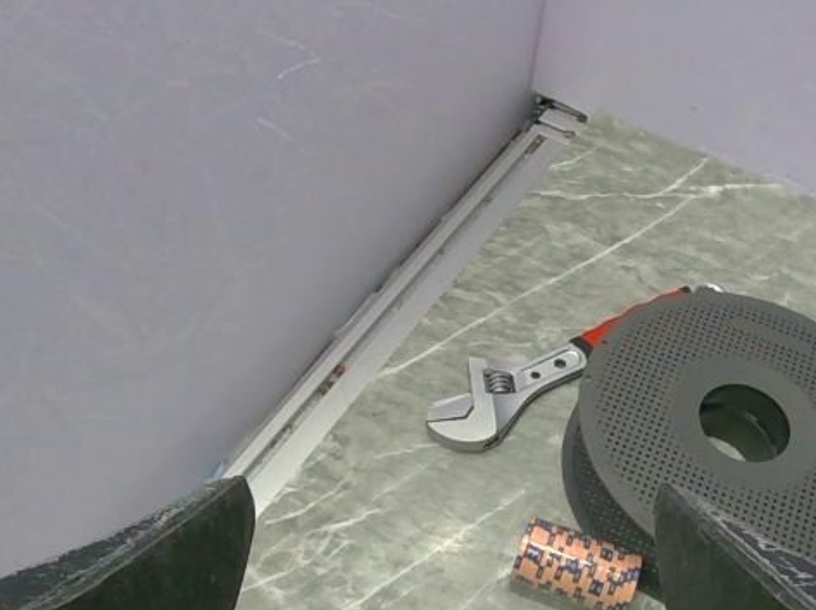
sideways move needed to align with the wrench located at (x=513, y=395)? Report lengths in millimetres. Right 25 millimetres
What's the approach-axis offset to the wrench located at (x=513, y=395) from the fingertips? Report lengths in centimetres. Approx. 24.7 centimetres
